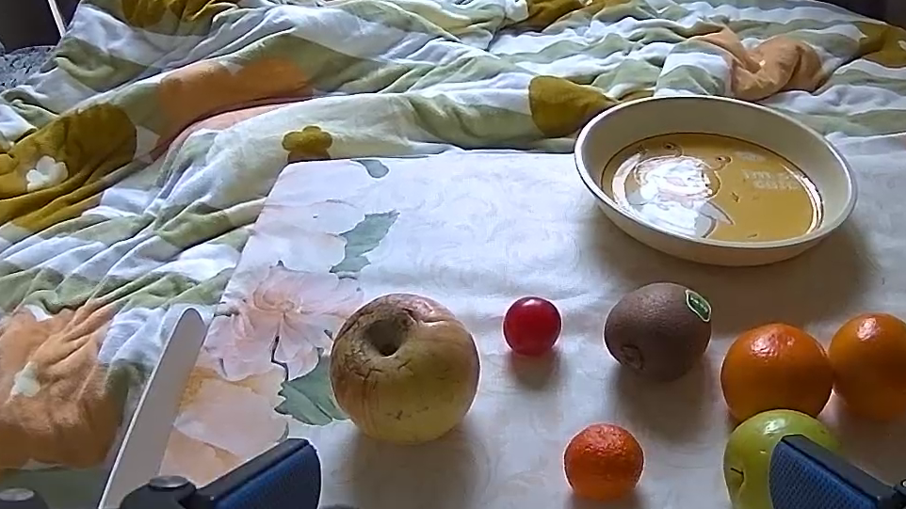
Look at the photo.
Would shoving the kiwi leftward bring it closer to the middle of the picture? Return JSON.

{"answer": "yes"}

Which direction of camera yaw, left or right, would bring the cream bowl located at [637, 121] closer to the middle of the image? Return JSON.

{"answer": "right"}

